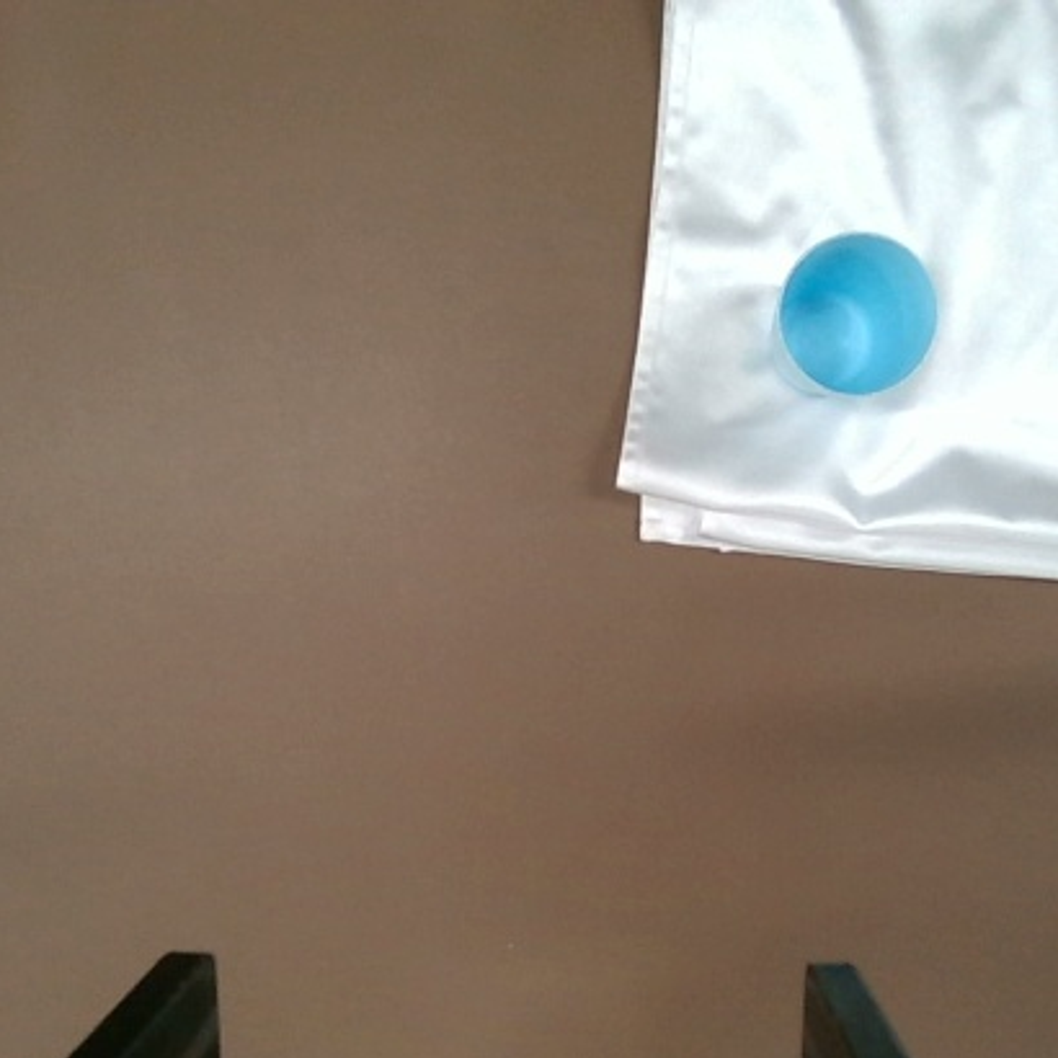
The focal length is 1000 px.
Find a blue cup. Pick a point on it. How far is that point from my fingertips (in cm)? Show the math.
Where the fingertips would meet: at (513, 1008), depth ≈ 16.4 cm
Blue cup: at (858, 303), depth ≈ 47.3 cm
Ahead = object depth - fingertip depth = 47.3 - 16.4 = 30.9 cm
Right of the fingertips ≈ 14.4 cm
Down from the fingertips ≈ -21.7 cm
Distance = √(ahead² + right² + down²) = √(30.9² + 14.4² + (-21.7)²) = 40.4 cm
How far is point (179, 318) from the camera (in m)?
0.56
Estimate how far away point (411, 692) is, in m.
0.59
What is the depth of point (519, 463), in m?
0.57
